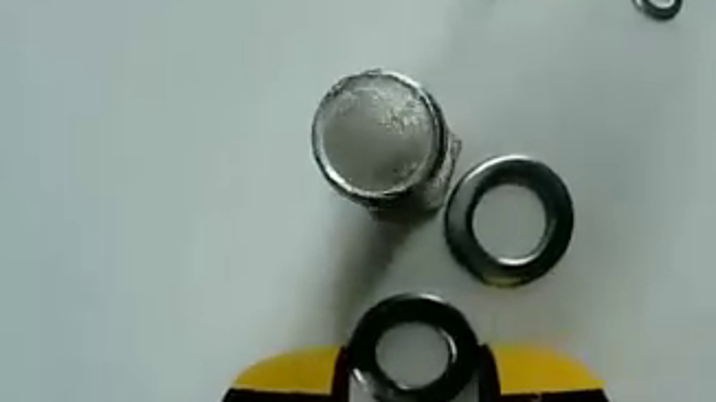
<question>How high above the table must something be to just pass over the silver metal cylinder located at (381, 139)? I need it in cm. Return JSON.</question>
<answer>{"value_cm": 6.4}</answer>
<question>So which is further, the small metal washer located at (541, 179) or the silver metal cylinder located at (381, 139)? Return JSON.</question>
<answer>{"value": "small metal washer"}</answer>
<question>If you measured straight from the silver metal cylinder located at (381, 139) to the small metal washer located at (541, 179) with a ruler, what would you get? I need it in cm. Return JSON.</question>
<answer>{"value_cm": 7.4}</answer>
